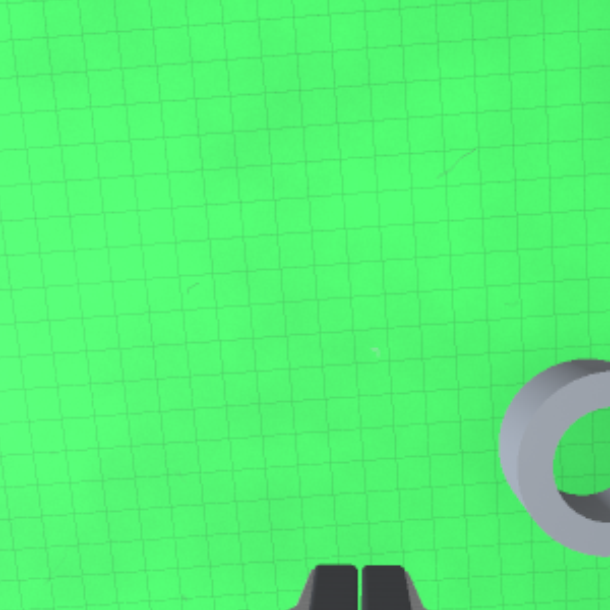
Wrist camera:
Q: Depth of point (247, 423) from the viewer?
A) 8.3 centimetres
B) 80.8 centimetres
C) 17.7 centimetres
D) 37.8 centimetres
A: C)
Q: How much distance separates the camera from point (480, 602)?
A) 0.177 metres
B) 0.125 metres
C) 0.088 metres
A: A)
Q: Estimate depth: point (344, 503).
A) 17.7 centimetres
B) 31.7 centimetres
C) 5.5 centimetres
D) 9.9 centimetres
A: A)
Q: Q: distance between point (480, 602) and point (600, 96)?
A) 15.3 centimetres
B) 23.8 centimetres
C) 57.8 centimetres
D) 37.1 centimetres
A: A)
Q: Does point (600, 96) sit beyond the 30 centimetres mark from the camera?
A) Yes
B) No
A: B)
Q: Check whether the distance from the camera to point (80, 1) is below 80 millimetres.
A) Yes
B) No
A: B)
